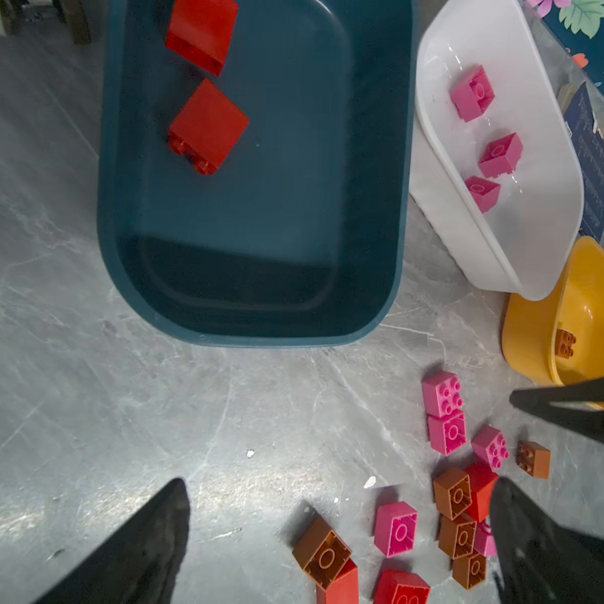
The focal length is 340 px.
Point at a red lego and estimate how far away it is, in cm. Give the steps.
Location: (209, 124)
Opposite edges: (187, 156), (230, 100)
Apparent size = √((230 - 187)² + (156 - 100)²) = 71 px
Actual size ≈ 4.2 cm
Depth = focal length × actual size / apparent size = 340 × 4.2 / 71 = 20.1 cm
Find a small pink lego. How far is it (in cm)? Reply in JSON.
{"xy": [397, 517], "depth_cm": 28.7}
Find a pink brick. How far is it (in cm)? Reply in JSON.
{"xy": [448, 429], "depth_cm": 32.1}
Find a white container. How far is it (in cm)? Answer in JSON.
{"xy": [528, 223], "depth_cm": 38.7}
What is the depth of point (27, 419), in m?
0.17
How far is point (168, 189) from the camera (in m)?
0.20
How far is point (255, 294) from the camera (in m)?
0.23
